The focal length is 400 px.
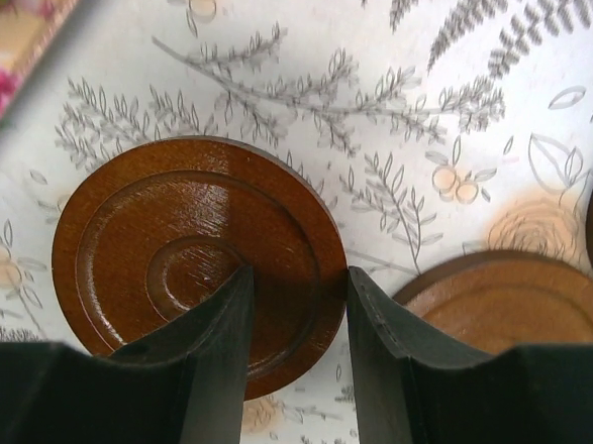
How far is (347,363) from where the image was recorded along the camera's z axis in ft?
0.56

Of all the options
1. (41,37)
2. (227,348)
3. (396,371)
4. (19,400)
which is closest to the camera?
(19,400)

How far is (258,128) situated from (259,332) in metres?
0.08

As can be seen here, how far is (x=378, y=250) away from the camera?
155 millimetres

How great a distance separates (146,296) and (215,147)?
0.06 meters

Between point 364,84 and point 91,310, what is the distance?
13.0cm

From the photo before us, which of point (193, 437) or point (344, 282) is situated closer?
point (193, 437)

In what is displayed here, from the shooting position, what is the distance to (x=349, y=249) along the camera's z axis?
0.507 feet

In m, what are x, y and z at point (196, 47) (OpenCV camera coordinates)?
(-0.033, -0.058, 0.132)

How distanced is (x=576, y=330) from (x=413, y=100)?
11.3cm

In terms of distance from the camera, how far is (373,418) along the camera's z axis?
0.09 m

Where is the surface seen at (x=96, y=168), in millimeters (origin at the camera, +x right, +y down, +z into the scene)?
(-73, -20, 145)

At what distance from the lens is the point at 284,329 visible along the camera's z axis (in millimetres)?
153

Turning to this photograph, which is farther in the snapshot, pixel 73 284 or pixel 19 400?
pixel 73 284

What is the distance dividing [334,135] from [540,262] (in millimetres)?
91

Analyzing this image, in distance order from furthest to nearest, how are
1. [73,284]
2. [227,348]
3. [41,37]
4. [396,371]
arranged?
[73,284], [41,37], [227,348], [396,371]

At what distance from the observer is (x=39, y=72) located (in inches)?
5.27

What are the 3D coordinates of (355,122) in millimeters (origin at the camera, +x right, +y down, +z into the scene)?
(21, -35, 139)

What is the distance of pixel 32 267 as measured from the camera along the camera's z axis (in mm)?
158

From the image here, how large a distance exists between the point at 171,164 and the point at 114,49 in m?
0.04

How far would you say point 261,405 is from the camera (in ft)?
0.59

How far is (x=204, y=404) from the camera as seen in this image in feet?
0.23

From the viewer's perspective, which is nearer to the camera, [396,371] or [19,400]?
[19,400]
